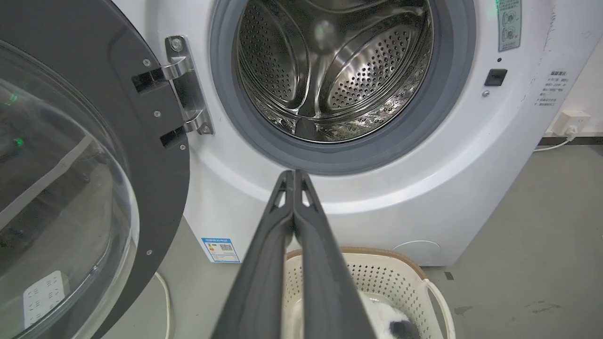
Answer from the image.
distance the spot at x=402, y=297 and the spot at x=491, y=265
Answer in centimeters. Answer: 29.5
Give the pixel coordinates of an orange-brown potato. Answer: orange-brown potato not found
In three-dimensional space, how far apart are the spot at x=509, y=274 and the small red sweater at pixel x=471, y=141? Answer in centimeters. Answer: not in the image
